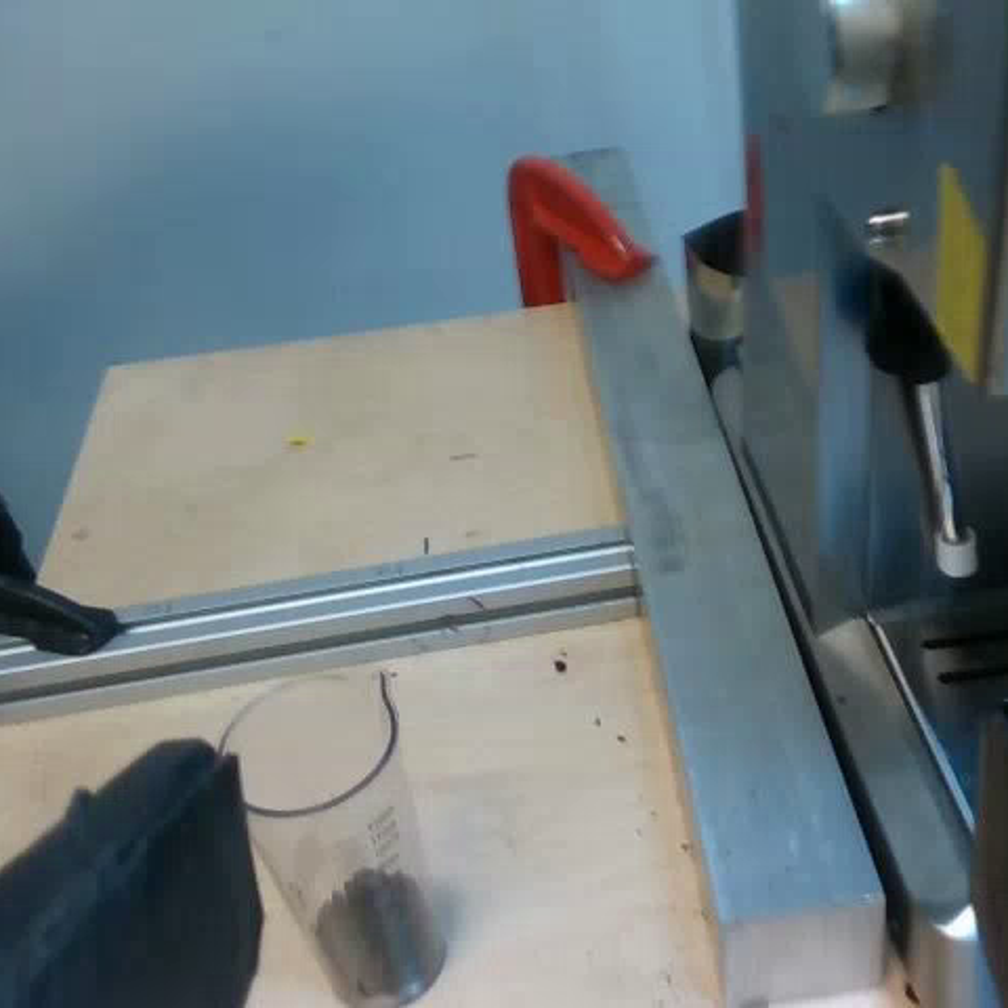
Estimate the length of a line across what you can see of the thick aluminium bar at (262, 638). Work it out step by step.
True size ≈ 3.7 cm
Edges: (254, 589), (269, 676)
Apparent size = √((269 − 254)² + (676 − 589)²) = 88 px
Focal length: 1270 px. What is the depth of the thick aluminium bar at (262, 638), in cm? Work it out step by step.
Depth = focal length × true size / apparent size = 1270 × 3.7 / 88 = 53.4 cm
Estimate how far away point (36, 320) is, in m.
1.22
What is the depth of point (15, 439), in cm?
129.3
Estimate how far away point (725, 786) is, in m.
0.41
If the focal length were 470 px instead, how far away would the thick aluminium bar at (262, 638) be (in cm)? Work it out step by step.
Depth = focal length × true size / apparent size = 470 × 3.7 / 88 = 19.8 cm
